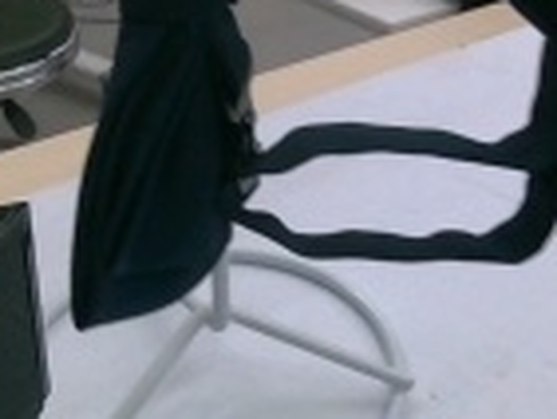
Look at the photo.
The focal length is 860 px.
**Question:** Tell me how far into the scene point (246, 92) sits, measured from the camera. No need to be exact. Say it as you would aloud.
**Answer:** Fifteen centimetres.

**Question:** Compute the depth of point (400, 175) in camera coordinates. No need to be exact. Say it as you would aloud.
**Answer:** Forty-two centimetres.

**Question:** Estimate depth: point (373, 77). No need to be exact. Say it as you would aloud.
**Answer:** Fifty-one centimetres.

**Question:** How far is point (377, 274) away from point (400, 175)? No need to be exact. Say it as you would aloud.
**Answer:** Eight centimetres.

**Question:** Which object, point (33, 175) or point (211, 183), has more distance to the camera?
**Answer:** Point (33, 175).

